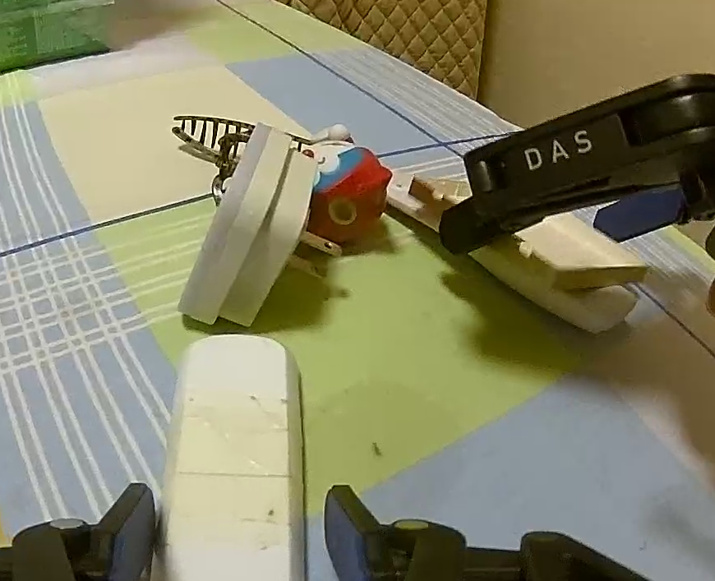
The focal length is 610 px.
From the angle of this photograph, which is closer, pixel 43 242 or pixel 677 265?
pixel 43 242

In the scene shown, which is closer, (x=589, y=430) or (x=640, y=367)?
(x=589, y=430)

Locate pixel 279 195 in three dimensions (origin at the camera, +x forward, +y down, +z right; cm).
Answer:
(20.0, -3.2, -2.5)

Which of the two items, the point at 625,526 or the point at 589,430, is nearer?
the point at 625,526

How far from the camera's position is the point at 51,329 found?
21.3 centimetres

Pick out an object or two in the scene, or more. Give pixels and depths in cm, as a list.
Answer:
- white oblong remote (232,468): 15.0 cm

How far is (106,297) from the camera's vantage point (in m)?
0.232

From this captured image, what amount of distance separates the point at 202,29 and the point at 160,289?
1.226ft

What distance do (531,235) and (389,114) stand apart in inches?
7.26

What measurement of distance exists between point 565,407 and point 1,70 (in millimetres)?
455

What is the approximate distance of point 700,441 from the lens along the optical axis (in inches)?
8.67

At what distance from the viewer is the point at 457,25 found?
855mm

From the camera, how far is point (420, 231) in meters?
0.301

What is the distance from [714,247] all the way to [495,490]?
0.346 ft

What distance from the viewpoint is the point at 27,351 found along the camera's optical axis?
0.203 meters

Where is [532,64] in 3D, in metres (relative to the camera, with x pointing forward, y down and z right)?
(0.927, -0.367, 0.296)

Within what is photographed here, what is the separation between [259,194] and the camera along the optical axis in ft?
0.642

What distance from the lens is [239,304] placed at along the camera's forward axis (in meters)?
0.213
